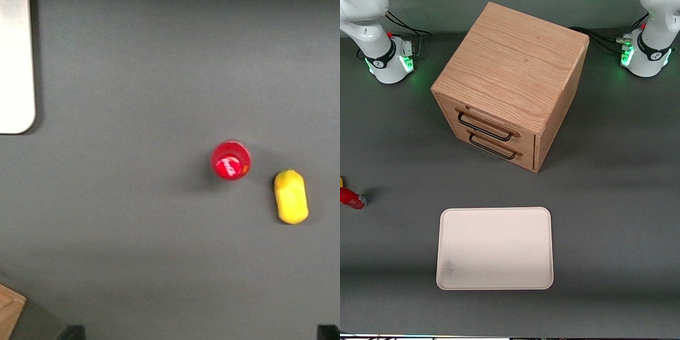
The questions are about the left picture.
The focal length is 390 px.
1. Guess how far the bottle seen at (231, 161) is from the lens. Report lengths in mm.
428 mm, roughly.
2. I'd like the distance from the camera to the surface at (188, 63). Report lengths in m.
0.604 m from the camera.
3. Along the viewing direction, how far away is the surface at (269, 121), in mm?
Close to 592 mm.
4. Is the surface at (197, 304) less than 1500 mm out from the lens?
yes
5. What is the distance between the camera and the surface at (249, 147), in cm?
About 60.0 cm.
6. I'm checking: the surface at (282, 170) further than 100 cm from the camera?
no
